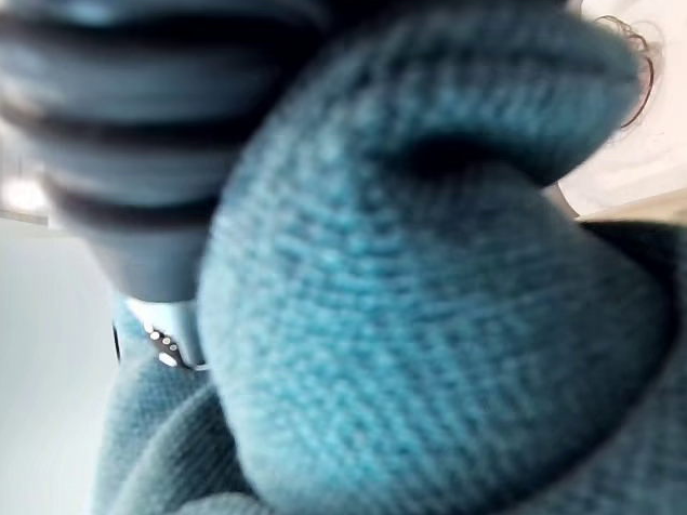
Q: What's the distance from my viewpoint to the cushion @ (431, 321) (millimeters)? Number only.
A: 53
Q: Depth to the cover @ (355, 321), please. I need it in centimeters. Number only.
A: 6.1
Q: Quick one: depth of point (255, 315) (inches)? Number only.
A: 2.4
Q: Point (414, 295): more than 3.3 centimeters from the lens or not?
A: Yes
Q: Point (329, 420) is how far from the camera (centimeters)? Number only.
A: 6.2
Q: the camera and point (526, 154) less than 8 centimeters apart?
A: Yes
